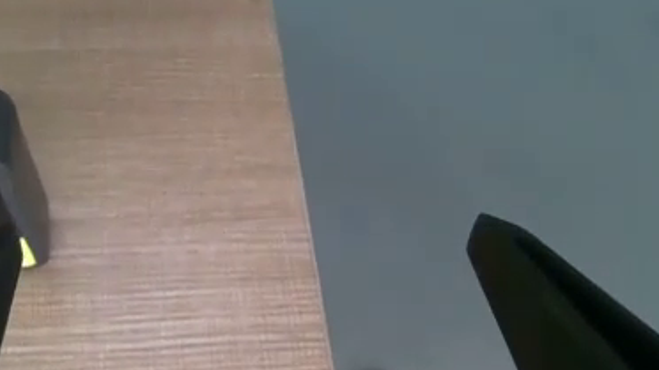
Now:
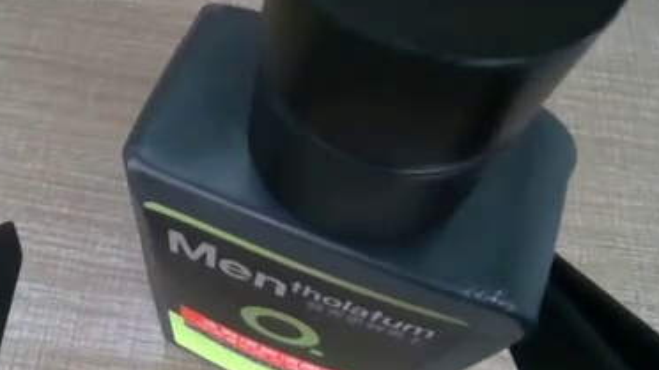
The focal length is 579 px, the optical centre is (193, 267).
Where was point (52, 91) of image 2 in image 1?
out of view
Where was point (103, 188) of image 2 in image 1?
out of view
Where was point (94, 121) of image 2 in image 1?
out of view
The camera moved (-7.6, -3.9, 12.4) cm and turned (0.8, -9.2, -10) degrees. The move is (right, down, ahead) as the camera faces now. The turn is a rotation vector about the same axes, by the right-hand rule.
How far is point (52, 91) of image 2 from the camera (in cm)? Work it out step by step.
Match in image 1: out of view, so can't triangulate
Depth ≈ 18.8 cm
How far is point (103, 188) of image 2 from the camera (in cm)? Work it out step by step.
Match in image 1: out of view, so can't triangulate
Depth ≈ 17.7 cm
